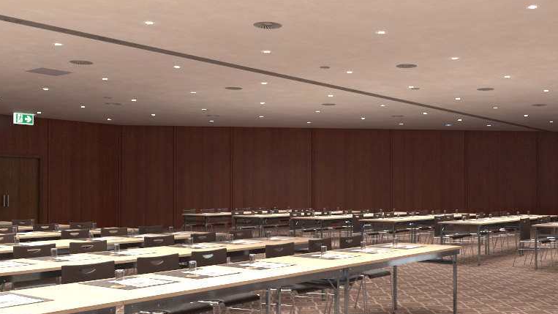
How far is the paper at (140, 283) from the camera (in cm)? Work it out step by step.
Edges: (113, 281), (174, 281)
Physical size: about 44.5 cm
Apparent size = 174 - 113 = 61 px
Focal length: about 650 px
Distance = focal length * physical size / apparent size = 650 * 44.5 / 61 = 474.2 cm
